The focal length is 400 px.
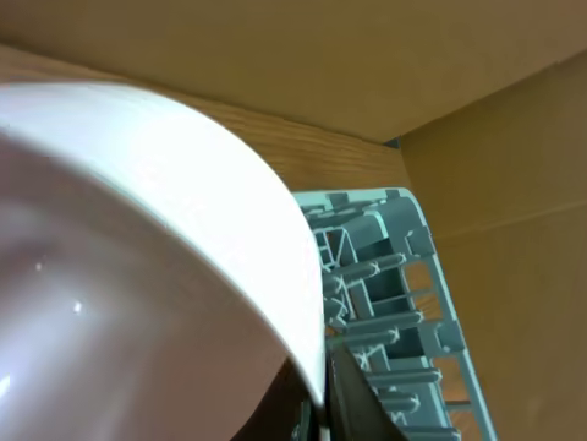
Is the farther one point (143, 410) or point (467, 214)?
point (467, 214)

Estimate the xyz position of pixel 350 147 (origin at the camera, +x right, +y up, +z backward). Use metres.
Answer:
(0.076, 0.097, -0.524)

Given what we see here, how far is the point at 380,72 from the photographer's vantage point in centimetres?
39.6

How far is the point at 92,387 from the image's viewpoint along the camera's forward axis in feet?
0.44

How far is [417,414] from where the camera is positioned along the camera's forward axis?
374mm

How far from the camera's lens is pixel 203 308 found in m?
0.14

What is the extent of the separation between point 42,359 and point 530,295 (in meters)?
0.58

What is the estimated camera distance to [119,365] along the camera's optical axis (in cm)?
13.9

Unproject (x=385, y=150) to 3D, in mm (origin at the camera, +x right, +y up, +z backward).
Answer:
(143, 109, -606)

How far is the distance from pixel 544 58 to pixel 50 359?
52.9 centimetres

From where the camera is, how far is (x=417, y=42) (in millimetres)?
359

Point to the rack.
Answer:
[384,282]

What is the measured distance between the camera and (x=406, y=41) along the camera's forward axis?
354mm

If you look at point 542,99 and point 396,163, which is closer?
point 542,99

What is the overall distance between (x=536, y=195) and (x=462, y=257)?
0.14 metres

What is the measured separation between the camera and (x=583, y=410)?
50.1cm

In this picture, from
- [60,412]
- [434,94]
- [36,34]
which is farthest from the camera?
[434,94]

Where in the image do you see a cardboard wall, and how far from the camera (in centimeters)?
(568, 184), 49.5 centimeters

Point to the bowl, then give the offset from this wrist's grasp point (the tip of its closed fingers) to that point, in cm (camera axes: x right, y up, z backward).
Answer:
[92, 245], offset (-7.3, 2.6, -4.1)

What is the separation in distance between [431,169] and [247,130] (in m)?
0.35
